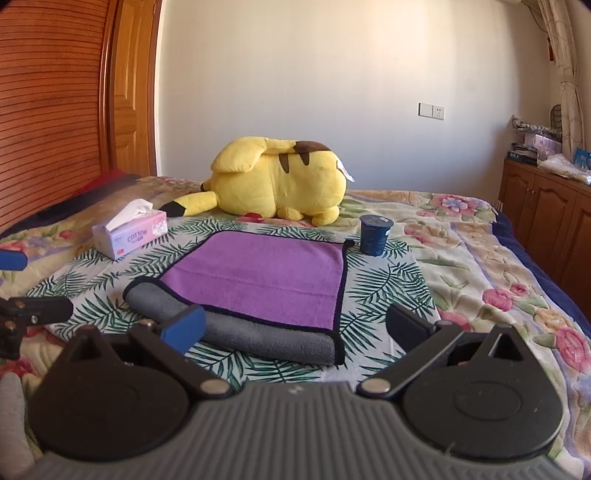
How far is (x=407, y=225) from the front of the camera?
69.1 centimetres

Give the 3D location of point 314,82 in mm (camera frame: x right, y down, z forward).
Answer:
(103, -935, 1411)

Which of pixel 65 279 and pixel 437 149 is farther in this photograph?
pixel 437 149

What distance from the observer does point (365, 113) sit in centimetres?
143.3

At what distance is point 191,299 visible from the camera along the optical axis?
34.5 cm

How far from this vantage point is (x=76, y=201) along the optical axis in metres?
0.636

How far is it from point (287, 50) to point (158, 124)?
104.7 cm

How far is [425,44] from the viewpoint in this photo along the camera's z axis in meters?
1.164

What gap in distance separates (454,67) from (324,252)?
5.055ft

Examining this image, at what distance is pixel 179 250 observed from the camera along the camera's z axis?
483mm

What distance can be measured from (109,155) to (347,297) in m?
0.979

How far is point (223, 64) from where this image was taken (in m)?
1.439

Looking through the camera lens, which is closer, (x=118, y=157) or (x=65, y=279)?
(x=65, y=279)

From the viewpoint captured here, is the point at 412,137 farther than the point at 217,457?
Yes

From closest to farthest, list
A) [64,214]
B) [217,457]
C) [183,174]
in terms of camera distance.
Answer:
[217,457] < [64,214] < [183,174]

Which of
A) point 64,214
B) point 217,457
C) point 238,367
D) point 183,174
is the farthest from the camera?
point 183,174

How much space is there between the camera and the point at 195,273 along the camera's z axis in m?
0.406

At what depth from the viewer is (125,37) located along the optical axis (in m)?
1.104

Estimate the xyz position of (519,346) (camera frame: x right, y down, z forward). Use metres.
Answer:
(0.071, 0.034, 0.061)

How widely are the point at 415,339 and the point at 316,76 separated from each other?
164.2cm

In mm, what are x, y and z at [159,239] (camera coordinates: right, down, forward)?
(-288, -6, 520)

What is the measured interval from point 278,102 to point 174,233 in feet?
4.155

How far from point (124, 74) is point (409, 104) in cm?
176.2
